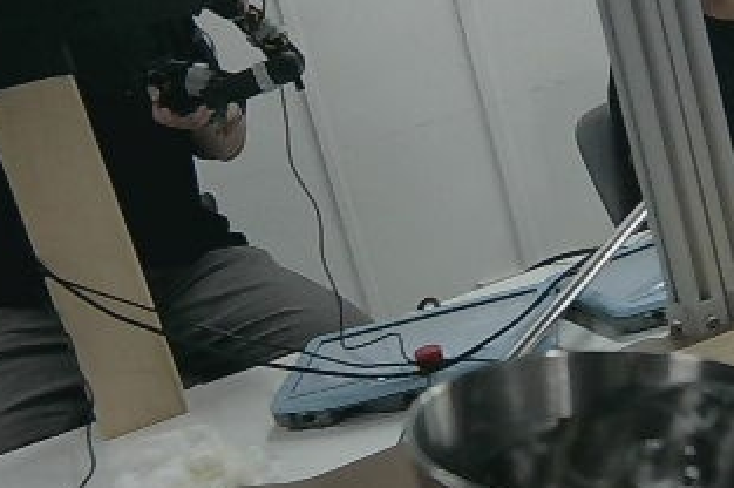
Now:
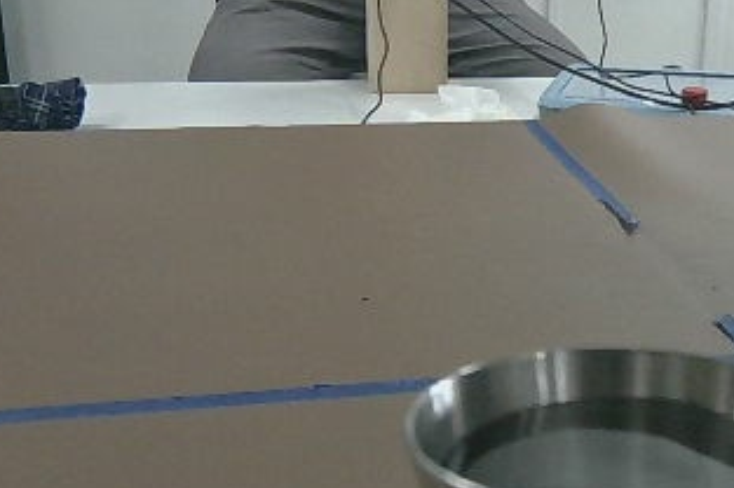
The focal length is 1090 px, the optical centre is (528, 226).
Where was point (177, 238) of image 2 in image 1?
out of view
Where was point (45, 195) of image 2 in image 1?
out of view
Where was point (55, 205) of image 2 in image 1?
out of view
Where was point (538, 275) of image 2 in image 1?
out of view
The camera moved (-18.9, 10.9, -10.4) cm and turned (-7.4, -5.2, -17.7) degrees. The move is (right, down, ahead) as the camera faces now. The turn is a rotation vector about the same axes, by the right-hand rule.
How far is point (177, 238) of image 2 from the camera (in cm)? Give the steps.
In image 1: out of view, so can't triangulate
Depth ≈ 53.1 cm
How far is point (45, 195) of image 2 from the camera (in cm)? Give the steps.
In image 1: out of view, so can't triangulate
Depth ≈ 59.1 cm
